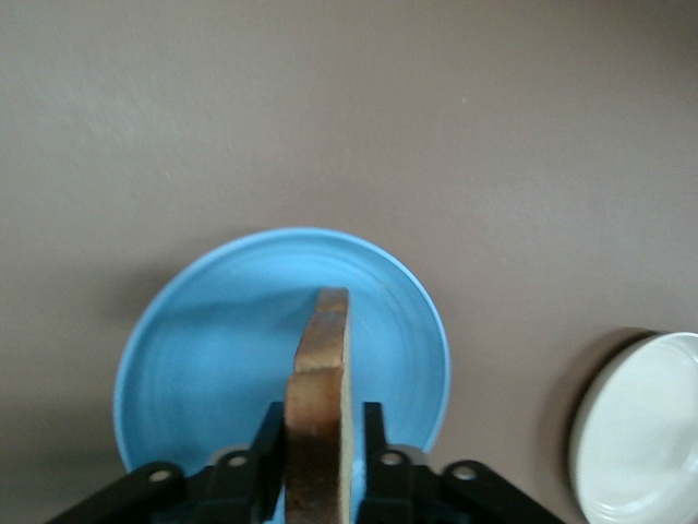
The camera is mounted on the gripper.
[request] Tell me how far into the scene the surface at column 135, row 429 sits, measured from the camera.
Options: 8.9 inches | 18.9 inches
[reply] 8.9 inches
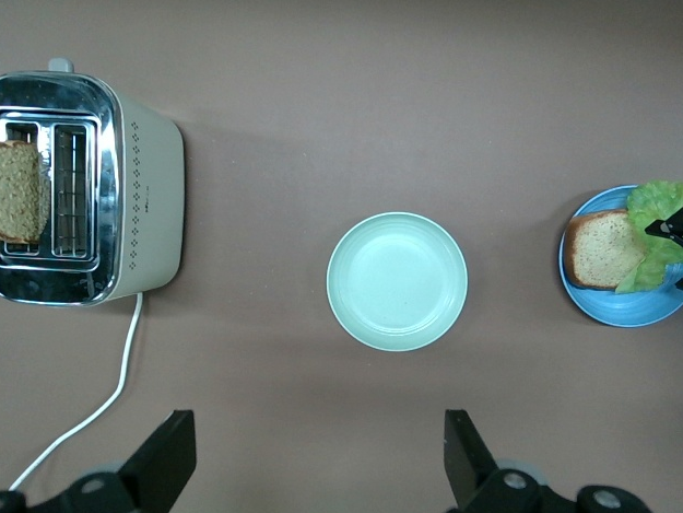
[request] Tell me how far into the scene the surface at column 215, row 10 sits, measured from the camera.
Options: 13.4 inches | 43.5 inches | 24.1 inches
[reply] 24.1 inches
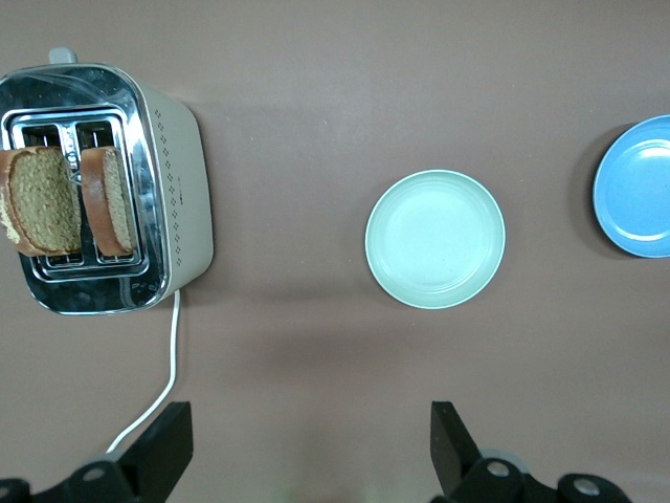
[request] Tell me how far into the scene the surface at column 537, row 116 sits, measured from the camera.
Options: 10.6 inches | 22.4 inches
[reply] 22.4 inches
